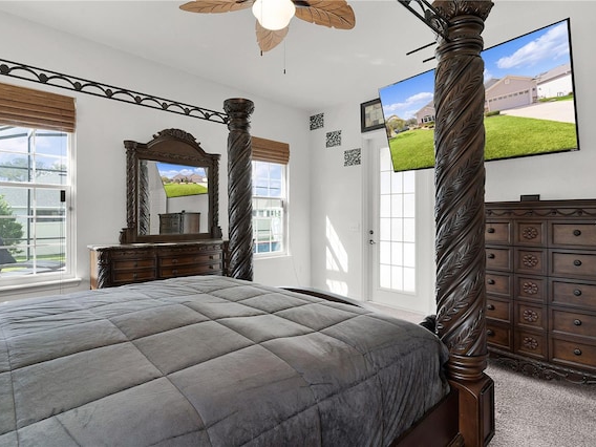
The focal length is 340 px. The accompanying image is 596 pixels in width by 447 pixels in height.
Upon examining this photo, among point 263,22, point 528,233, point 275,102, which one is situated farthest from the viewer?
point 275,102

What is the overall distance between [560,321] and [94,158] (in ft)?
14.0

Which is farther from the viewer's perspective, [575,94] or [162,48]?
[162,48]

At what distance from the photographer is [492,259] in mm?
2804

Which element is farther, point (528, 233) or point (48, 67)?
point (48, 67)

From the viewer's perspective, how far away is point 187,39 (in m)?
3.32

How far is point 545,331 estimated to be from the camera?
8.29 ft

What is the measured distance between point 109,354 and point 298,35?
124 inches

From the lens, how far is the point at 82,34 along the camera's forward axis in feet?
10.7

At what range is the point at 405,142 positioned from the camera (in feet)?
12.1

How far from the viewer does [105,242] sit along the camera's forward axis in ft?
11.5

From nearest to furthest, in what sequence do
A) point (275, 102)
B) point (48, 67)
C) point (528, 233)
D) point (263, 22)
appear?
point (263, 22) < point (528, 233) < point (48, 67) < point (275, 102)

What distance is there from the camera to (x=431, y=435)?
1300 millimetres

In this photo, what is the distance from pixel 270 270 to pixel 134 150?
240cm

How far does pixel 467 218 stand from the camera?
147 cm

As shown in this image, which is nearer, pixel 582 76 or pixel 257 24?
pixel 257 24

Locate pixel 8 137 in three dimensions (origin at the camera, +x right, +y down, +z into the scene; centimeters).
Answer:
(-256, -76, 300)

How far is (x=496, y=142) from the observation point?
304cm

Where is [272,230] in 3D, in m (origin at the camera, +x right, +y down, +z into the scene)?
(-0.39, 0.11, 5.20)

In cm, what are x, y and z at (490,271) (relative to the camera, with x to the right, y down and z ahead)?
(159, 39, 281)

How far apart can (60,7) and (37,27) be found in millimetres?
437

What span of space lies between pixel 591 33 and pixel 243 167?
297 centimetres

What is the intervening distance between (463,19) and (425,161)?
7.49 ft
